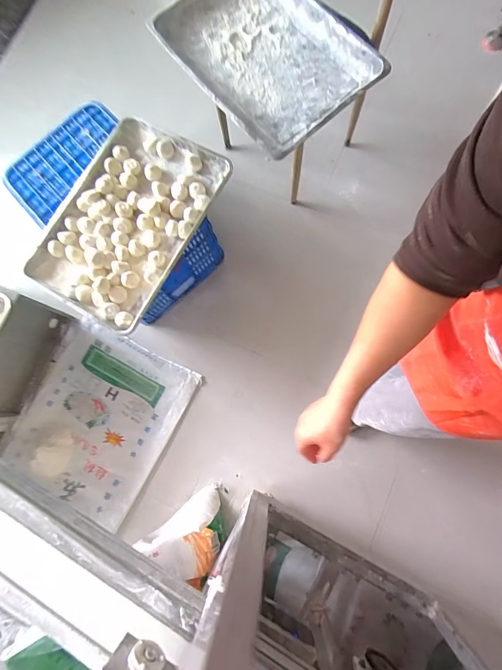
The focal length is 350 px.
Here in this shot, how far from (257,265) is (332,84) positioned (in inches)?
23.66

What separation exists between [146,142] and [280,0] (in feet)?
1.729

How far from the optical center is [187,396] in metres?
1.249

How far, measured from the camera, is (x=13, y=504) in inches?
30.10

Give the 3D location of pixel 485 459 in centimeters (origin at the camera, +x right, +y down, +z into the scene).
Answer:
(76.8, 40.9, 116.0)

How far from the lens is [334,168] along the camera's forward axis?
4.438 ft

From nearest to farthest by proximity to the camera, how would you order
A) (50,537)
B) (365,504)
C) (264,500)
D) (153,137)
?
(50,537), (264,500), (153,137), (365,504)

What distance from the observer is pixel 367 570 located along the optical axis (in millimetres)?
941

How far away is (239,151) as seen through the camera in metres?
1.414

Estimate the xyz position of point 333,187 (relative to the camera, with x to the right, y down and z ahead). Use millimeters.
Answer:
(317, -569, 1359)

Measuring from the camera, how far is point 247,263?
133.4 cm

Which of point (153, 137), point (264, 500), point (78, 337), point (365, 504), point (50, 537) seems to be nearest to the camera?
point (50, 537)

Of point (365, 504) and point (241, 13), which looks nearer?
point (241, 13)

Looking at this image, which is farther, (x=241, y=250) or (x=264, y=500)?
(x=241, y=250)

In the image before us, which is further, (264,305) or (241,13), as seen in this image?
(264,305)

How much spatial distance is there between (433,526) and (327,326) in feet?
2.512

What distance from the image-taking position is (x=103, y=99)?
83.71 inches

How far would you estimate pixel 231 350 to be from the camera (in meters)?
1.316

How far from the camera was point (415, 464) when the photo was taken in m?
1.199

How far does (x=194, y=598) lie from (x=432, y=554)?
843 mm

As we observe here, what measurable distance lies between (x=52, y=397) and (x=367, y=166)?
1521 millimetres

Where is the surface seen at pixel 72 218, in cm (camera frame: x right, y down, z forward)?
(-52.8, -34.6, 104.5)

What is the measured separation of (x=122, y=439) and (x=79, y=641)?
60.3cm
